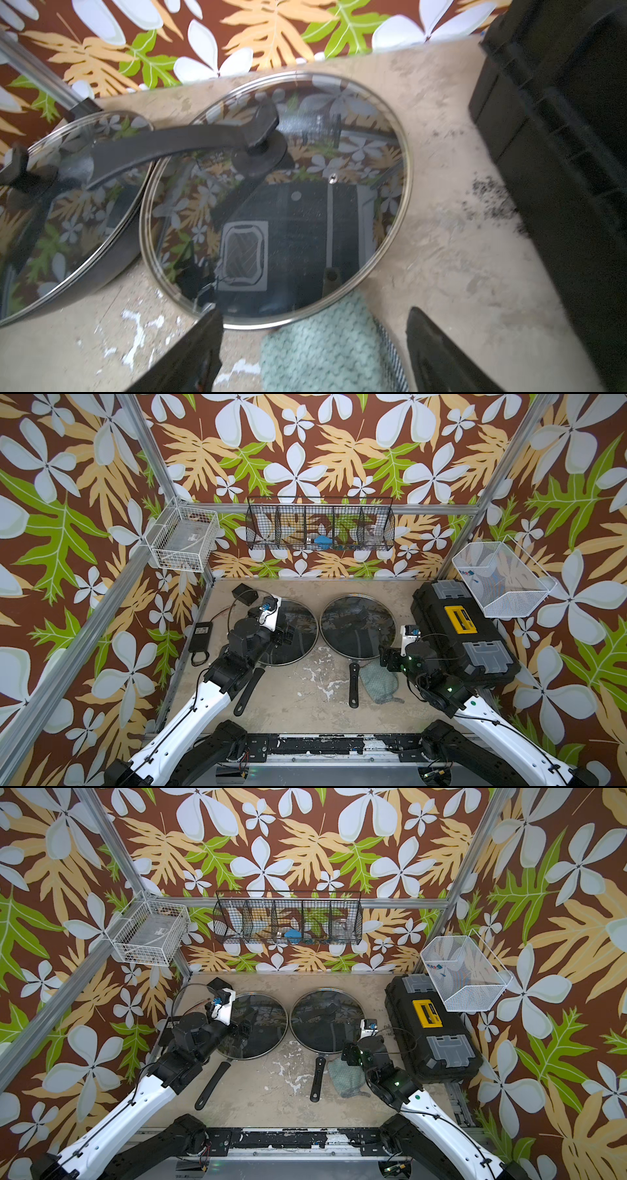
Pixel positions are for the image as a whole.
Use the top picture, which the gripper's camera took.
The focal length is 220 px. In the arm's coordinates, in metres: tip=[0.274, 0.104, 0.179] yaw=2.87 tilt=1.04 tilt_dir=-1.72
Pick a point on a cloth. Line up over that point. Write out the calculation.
Cloth: pixel (322, 349)
Going straight down, the gripper lands at: (342, 334)
Offset right in the image ≈ -0.019 m
Offset up in the image ≈ -0.011 m
Image right, in the arm's axes = (cos(yaw), sin(yaw)) = (cos(2.87), sin(2.87)) = (-0.963, 0.268)
Image up, in the arm's axes = (-sin(yaw), cos(yaw)) = (-0.268, -0.963)
Move = offset right · image right + offset up · image up = -0.019 · (-0.963, 0.268) + (-0.011) · (-0.268, -0.963) = (0.021, 0.006) m
New position = tip + move = (0.274, 0.104) + (0.021, 0.006) = (0.295, 0.110) m
Distance to move = √(0.021² + 0.006²) = 0.022 m
Lined up to begin with (within 0.02 m)? 0.022 ≥ 0.02, so no
